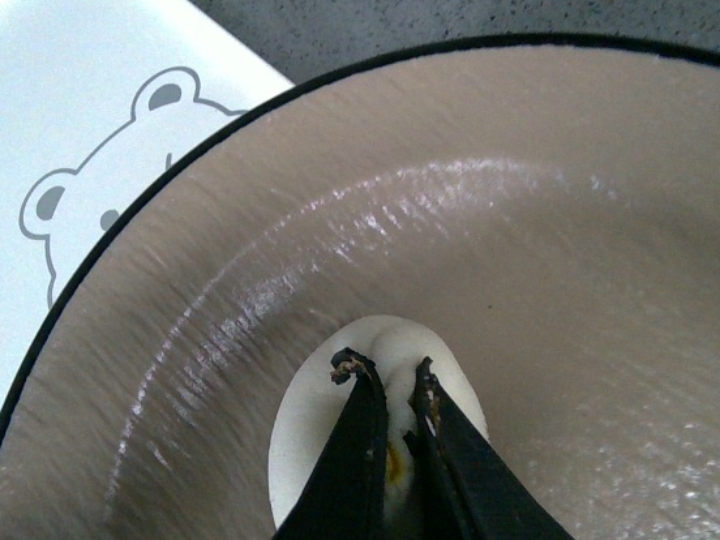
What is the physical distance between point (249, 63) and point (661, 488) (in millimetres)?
191

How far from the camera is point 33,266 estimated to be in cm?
21.6

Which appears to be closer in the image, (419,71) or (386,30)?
(419,71)

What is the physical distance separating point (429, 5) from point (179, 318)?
0.508ft

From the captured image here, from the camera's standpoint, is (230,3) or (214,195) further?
(230,3)

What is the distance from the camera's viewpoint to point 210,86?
0.222m

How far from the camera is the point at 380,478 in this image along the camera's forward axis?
0.069 m

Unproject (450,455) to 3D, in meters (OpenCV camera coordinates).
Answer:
(0.013, 0.026, 0.073)

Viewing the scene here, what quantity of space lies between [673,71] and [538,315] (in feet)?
0.192

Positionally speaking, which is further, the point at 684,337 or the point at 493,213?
the point at 493,213

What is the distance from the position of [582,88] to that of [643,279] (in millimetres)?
45

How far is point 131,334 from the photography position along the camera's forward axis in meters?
0.131

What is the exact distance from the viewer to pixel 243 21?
0.234 meters

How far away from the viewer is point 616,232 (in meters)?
0.122

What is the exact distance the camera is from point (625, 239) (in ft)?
0.396

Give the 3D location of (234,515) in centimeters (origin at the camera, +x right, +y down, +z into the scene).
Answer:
(-3.1, 6.0, 12.4)

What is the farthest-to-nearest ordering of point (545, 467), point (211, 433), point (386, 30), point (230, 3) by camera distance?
1. point (230, 3)
2. point (386, 30)
3. point (211, 433)
4. point (545, 467)

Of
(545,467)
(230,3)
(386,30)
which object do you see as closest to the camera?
(545,467)

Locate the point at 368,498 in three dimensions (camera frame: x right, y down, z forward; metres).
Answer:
(0.001, 0.029, 0.065)

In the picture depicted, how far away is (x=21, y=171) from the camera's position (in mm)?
245

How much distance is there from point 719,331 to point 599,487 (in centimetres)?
4.1

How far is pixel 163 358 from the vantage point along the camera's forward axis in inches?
5.21

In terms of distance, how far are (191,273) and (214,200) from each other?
2.0cm
